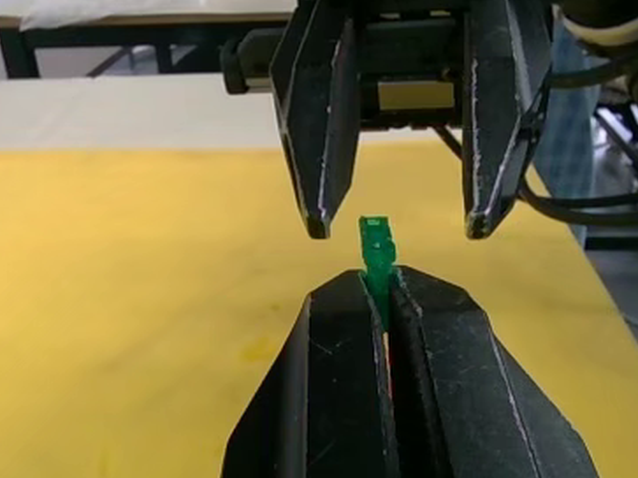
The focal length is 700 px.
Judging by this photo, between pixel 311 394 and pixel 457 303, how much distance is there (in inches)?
0.90

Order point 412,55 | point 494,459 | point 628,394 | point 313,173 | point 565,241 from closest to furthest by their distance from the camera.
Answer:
point 494,459 < point 313,173 < point 412,55 < point 628,394 < point 565,241

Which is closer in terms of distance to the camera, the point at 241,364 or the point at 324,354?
the point at 324,354

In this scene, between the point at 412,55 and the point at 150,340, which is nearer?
the point at 412,55

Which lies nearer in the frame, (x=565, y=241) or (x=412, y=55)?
(x=412, y=55)

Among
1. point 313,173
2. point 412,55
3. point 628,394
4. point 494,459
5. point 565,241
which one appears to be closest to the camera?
point 494,459

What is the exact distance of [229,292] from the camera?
1.121 ft

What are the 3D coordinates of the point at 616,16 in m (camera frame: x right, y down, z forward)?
(0.119, -0.090, 0.275)

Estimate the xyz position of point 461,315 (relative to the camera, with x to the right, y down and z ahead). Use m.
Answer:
(0.016, 0.008, 0.078)

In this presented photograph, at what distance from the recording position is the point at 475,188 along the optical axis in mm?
116

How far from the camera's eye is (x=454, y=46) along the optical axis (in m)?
0.155

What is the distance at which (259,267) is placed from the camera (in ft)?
1.183

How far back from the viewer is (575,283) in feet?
1.092

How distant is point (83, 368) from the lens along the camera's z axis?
0.978 feet

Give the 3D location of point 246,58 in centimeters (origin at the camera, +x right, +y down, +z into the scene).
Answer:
(-1.7, -4.3, 16.2)

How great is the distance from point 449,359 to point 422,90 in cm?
10.8

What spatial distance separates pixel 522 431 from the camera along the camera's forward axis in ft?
0.215

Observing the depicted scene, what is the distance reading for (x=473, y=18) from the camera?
14.4 cm

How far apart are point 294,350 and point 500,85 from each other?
7.7 cm

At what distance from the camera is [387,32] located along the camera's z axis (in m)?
0.161

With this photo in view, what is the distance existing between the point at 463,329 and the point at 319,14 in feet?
0.328
